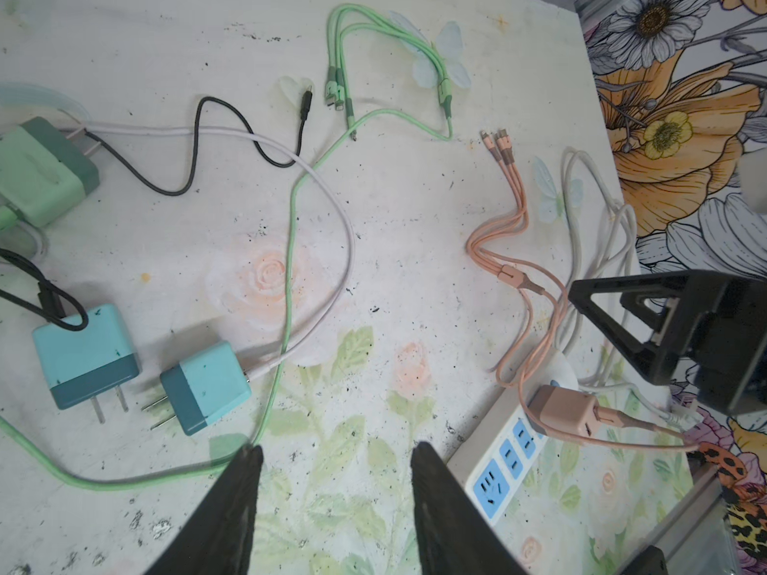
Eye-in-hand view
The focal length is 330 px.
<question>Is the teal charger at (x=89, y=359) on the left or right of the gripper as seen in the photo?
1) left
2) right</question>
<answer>1)</answer>
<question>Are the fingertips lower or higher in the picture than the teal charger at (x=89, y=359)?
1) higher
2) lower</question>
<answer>2)</answer>
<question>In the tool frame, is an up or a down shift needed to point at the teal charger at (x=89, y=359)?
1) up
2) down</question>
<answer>2)</answer>
